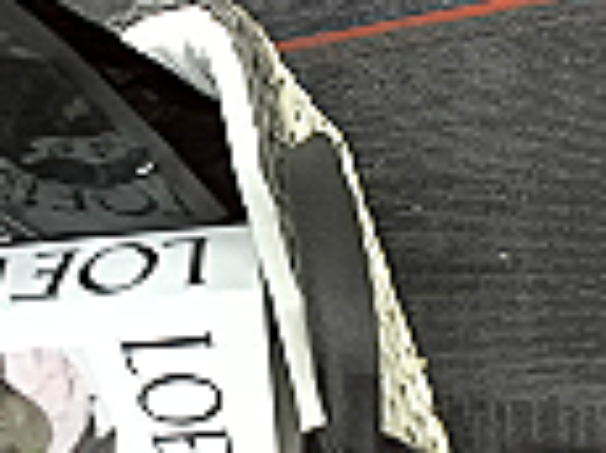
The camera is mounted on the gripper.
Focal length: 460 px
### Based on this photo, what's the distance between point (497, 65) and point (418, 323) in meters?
Around 0.175 meters, point to point.

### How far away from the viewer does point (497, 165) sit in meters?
Somewhere near 0.299 meters.

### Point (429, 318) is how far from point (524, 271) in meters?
Looks like 0.063 meters.

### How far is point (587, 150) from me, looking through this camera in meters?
Depth: 0.286 meters.

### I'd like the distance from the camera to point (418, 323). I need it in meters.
Roughly 0.300 meters from the viewpoint.

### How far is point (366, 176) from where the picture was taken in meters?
Looks like 0.322 meters.

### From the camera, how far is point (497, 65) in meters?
Its depth is about 0.307 meters.

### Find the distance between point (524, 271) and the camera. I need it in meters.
Close to 0.287 meters.

